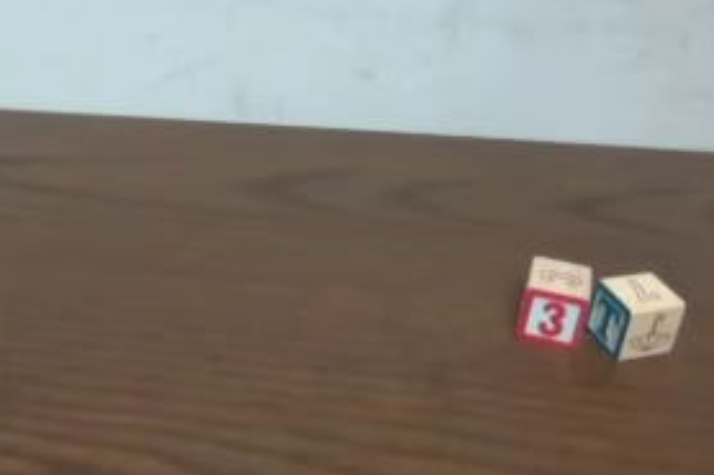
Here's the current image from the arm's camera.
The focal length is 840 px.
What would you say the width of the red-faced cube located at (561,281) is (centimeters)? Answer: 2.8
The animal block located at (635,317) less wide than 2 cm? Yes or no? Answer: no
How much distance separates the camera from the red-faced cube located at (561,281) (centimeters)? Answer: 39.8
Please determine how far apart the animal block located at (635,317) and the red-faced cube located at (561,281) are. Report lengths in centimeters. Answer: 3.8
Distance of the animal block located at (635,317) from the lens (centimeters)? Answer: 38.1
